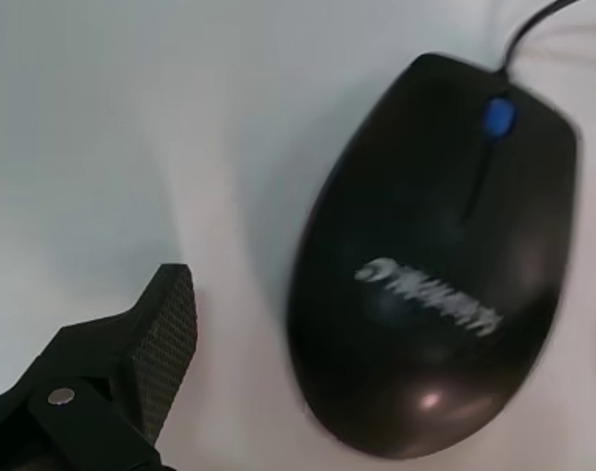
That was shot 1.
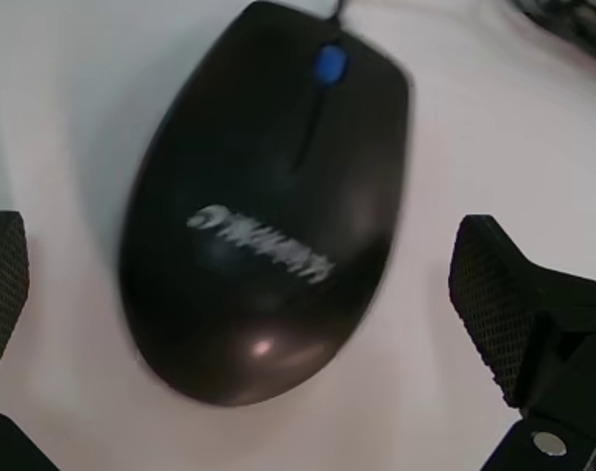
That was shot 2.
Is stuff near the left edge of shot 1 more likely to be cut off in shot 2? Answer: yes
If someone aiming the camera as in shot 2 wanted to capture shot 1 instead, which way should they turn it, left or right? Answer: left
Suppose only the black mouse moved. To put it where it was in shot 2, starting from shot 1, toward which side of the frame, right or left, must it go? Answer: left
